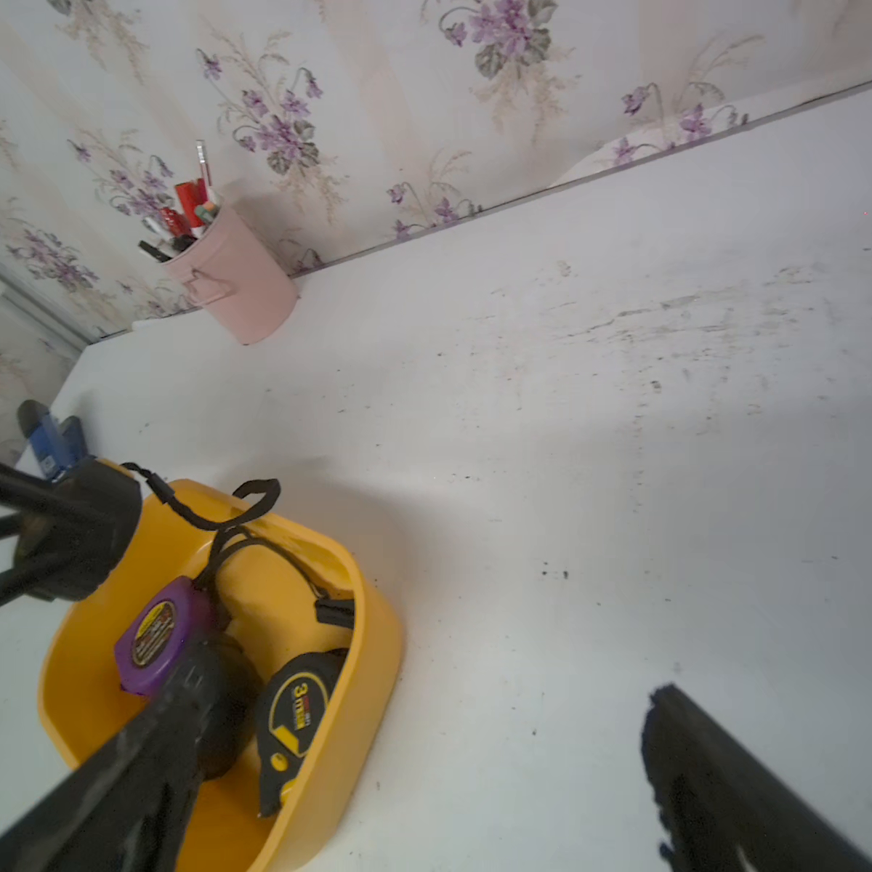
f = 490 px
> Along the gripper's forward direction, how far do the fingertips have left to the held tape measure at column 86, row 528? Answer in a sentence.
For the fingertips to be even with the held tape measure at column 86, row 528, the arm must advance 12.2 cm.
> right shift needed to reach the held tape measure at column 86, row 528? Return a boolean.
False
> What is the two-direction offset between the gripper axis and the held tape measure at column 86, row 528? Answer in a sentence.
In the gripper's own frame, pointing the fingers straight at the held tape measure at column 86, row 528 calls for a shift of 15.3 cm to the left and 5.1 cm down.
